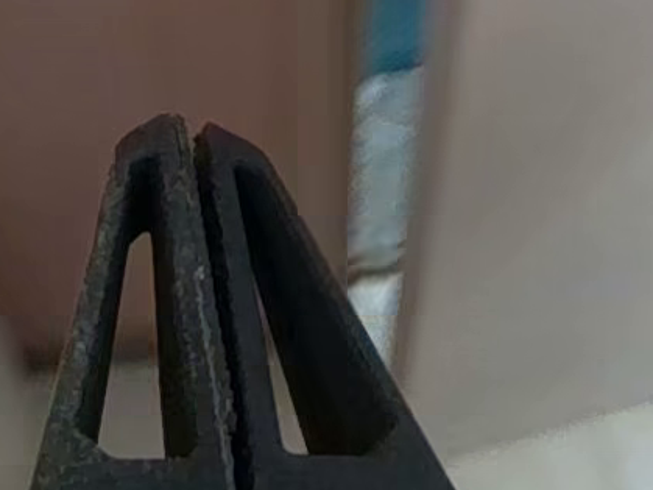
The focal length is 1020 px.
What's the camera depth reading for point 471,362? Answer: Point 471,362 sits about 89.4 centimeters away.
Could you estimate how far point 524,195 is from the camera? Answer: Point 524,195 sits about 75.4 centimeters away.
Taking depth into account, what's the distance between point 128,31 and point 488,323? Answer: Roughly 38.4 centimeters in a straight line.
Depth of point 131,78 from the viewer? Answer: Point 131,78 sits about 89.9 centimeters away.
